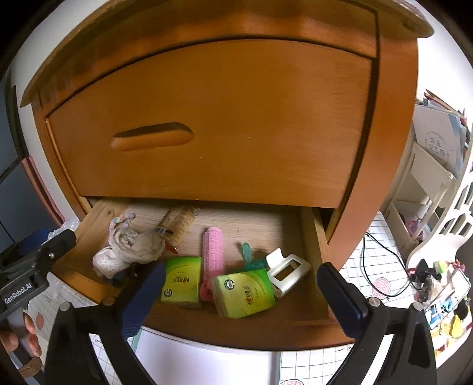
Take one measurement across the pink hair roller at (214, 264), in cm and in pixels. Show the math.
Actual size ≈ 3.0 cm
Endpoints: (201, 263), (224, 265)
Size in pixels = √((224 - 201)² + (265 - 263)²) = 23 px
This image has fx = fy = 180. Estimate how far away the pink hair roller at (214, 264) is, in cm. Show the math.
Distance = focal length × actual size / size in pixels = 180 × 3.0 / 23 = 23.5 cm
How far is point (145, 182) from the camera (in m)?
0.198
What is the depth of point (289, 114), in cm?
11.8
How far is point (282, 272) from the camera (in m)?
0.206
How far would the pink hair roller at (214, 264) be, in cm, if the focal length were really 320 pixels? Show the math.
Distance = focal length × actual size / size in pixels = 320 × 3.0 / 23 = 41.7 cm
